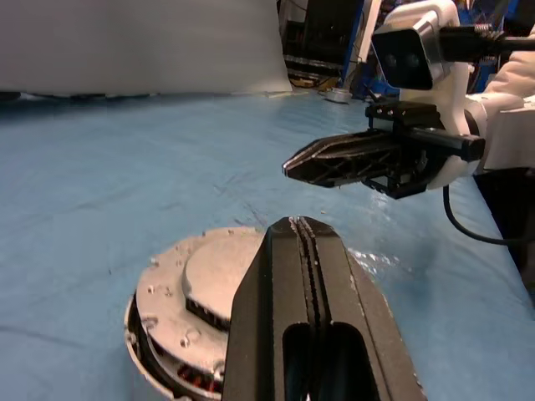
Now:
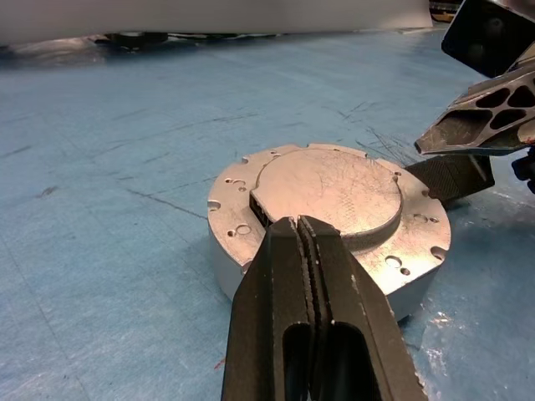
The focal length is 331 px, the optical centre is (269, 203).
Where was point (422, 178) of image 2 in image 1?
hidden
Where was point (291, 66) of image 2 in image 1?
[164, 132]
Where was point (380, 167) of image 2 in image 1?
hidden
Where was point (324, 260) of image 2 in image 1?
on the gripper
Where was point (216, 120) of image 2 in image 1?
[83, 206]
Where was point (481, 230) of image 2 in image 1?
hidden
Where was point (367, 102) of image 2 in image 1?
[241, 173]
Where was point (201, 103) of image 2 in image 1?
[62, 183]
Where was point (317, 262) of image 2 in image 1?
on the gripper
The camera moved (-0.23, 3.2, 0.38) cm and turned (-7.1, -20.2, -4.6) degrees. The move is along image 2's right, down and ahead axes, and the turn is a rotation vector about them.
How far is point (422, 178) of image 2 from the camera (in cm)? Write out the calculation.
In image 1: hidden, so can't triangulate
Depth ≈ 17.9 cm
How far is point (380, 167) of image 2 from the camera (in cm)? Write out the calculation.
In image 1: hidden, so can't triangulate
Depth ≈ 14.3 cm
